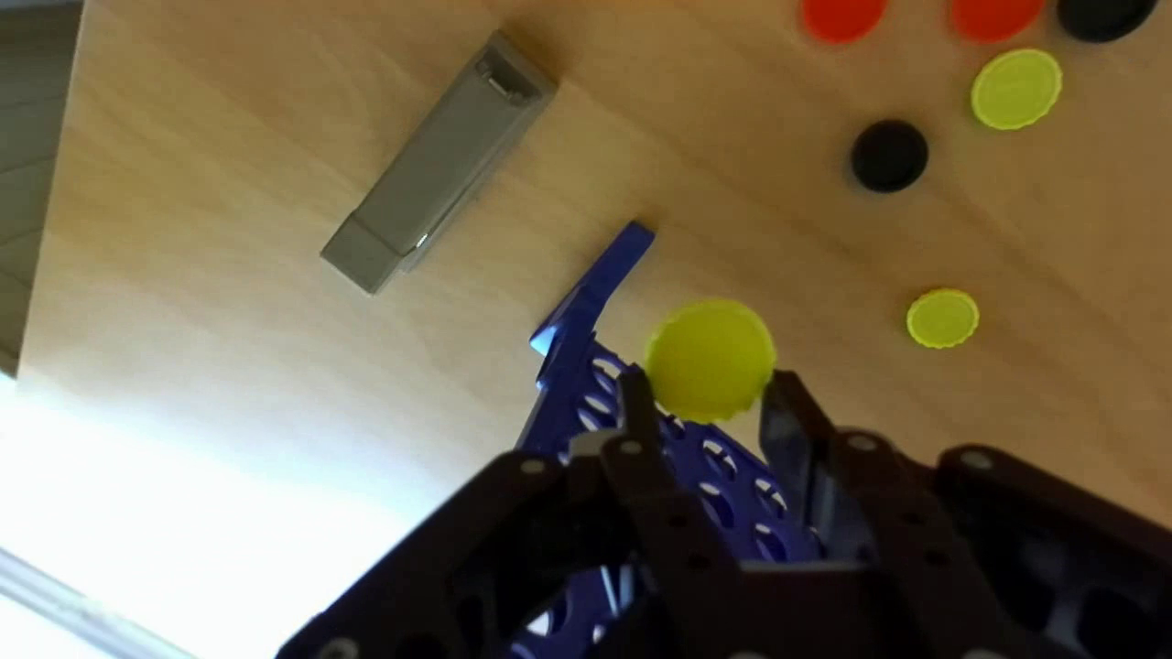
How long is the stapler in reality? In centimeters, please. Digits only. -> 13.8
